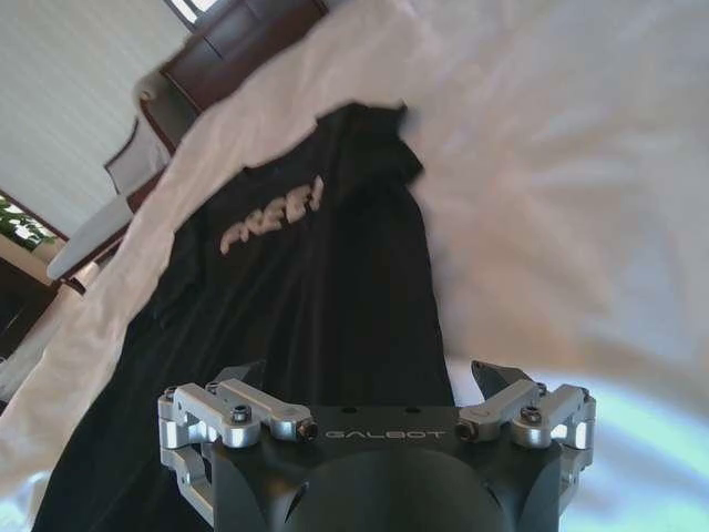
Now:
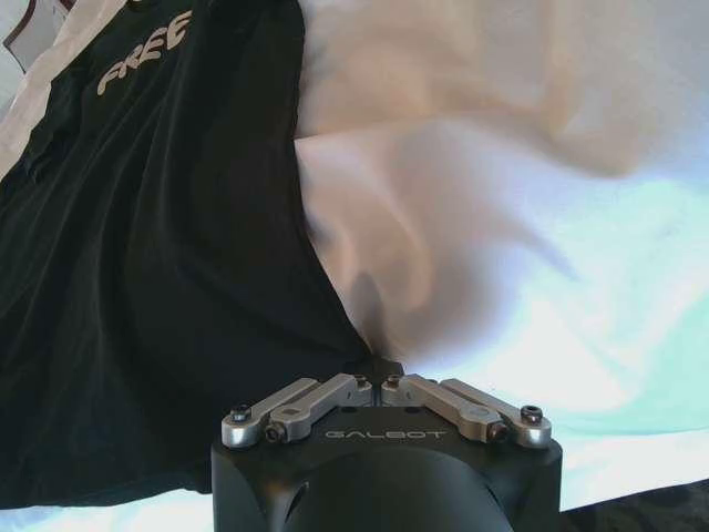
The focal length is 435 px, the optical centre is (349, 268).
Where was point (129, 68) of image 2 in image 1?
[251, 233]
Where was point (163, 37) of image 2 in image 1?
[283, 209]
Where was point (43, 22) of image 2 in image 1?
[139, 152]
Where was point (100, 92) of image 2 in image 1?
[224, 251]
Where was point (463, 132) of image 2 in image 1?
[620, 382]
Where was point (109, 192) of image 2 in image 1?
[247, 360]
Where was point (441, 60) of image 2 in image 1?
[579, 297]
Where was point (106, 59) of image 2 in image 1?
[225, 217]
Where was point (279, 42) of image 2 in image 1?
[407, 242]
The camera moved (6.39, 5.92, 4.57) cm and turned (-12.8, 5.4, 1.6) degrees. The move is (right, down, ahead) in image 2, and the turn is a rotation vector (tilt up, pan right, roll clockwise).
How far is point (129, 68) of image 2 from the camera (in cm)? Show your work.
Match in image 1: (251, 233)
Lens distortion: small
Corrected for the turn = (251, 233) rotated by (12.8, -5.4, -1.6) degrees = (199, 133)
Disparity in x = 199 - 129 = 70 px
Pixels from centre = 199 - 349 = -150 px
Depth = (focal length × move right - pixels from centre × move ahead) / disparity = (435 × 6.39 - (-150) × 4.57) / 70 = (2779.65 - (-685.5)) / 70 = 3465.15 / 70 = 49.5 cm
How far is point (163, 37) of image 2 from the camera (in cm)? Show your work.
Match in image 1: (283, 209)
Lens distortion: small
Corrected for the turn = (283, 209) rotated by (12.8, -5.4, -1.6) degrees = (232, 105)
Disparity in x = 232 - 163 = 69 px
Pixels from centre = 232 - 349 = -117 px
Depth = (focal length × move right - pixels from centre × move ahead) / disparity = (435 × 6.39 - (-117) × 4.57) / 69 = (2779.65 - (-534.69)) / 69 = 3314.34 / 69 = 48.0 cm
